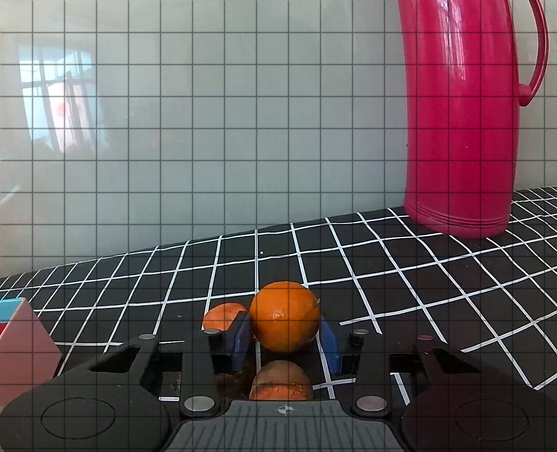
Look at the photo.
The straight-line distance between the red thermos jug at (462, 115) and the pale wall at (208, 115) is 263 millimeters.
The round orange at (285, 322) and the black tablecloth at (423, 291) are 123 millimeters apart.
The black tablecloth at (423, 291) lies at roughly 199 millimeters from the camera.
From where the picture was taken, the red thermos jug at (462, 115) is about 220 millimeters away.
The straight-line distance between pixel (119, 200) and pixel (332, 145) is 270 millimeters.
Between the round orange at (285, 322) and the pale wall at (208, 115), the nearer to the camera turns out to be the round orange.
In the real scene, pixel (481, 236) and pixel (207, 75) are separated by 337 millimeters, point to point.
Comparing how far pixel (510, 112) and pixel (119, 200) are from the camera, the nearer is pixel (510, 112).
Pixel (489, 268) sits 206 millimeters from the camera.
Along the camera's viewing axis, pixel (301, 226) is 320 millimeters out.
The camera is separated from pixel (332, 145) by 330 millimeters.
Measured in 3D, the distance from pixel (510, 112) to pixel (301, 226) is 260 millimeters.
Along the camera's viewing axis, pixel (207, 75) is 287 millimeters out.
